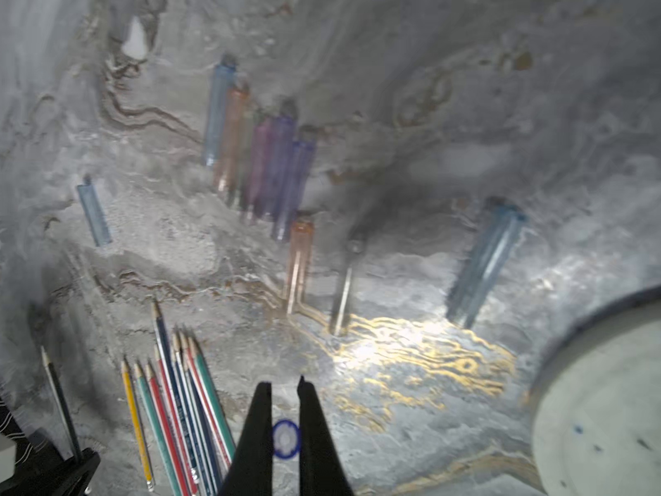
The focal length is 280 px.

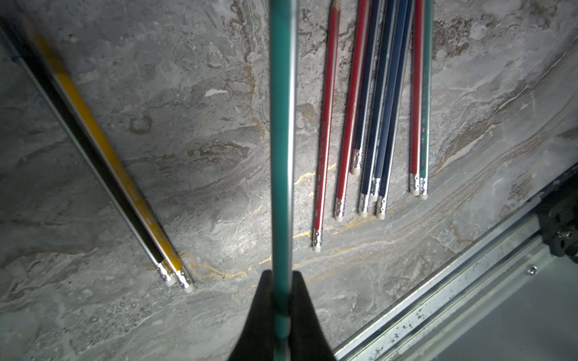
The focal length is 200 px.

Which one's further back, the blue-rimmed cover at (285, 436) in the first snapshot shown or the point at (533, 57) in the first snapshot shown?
The blue-rimmed cover at (285, 436) in the first snapshot shown
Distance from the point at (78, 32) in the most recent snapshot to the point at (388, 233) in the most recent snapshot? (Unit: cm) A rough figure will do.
Approx. 26 centimetres
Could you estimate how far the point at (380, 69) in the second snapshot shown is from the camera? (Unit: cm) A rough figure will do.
Approx. 15 centimetres
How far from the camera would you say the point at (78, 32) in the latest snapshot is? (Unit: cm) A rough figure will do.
Approx. 12 centimetres
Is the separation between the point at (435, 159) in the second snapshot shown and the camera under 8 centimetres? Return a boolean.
False
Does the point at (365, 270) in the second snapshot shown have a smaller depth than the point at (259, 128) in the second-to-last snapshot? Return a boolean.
False
